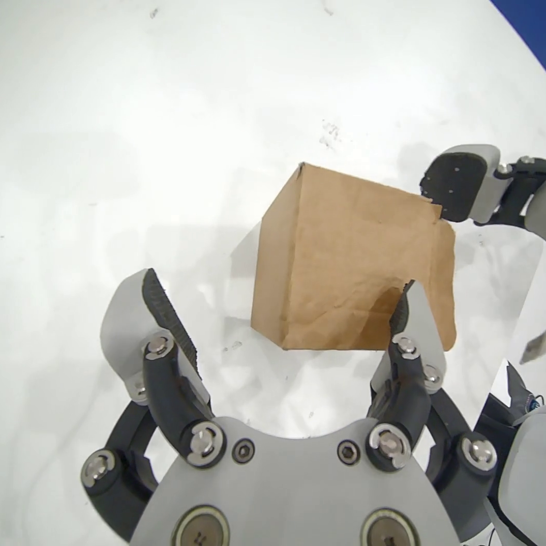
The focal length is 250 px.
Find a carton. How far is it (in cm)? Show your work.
Position in the image: (344, 243)
Endpoints: (353, 177), (353, 349)
Span in pixels = 349 - 177 = 172 px
True span ≈ 7.9 cm
Distance = focal length × true span / span in pixels = 250 × 7.9 / 172 = 11.5 cm
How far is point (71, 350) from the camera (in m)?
0.14
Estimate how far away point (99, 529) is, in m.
0.13
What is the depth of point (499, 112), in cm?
28.9
